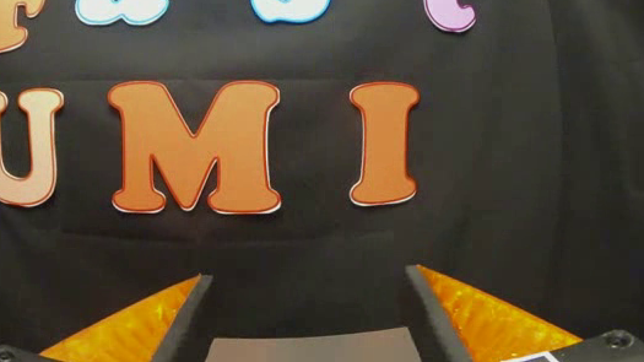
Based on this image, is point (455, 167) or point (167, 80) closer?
point (167, 80)

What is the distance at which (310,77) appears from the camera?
810mm

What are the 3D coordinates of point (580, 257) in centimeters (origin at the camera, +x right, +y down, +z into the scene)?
(70.9, 28.3, 90.7)

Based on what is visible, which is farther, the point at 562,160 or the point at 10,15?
the point at 562,160

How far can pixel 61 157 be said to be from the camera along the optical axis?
0.739 m

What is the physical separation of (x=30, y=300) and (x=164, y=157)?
0.617 m

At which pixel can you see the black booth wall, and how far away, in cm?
[615, 65], 75.4 cm

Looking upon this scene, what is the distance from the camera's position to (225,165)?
0.811 m

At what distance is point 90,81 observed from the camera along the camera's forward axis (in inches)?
28.44

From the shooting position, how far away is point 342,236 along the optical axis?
88.9 cm

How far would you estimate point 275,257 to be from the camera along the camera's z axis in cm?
86.9

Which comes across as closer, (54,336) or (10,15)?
(10,15)

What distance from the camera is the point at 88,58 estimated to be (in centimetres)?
71.2

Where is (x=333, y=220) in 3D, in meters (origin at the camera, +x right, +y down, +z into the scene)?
(0.025, 0.101, 0.878)

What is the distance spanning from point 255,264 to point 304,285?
0.127 meters

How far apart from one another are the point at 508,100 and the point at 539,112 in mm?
115

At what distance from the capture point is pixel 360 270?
91.4cm

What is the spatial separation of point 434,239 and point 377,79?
1.519 ft
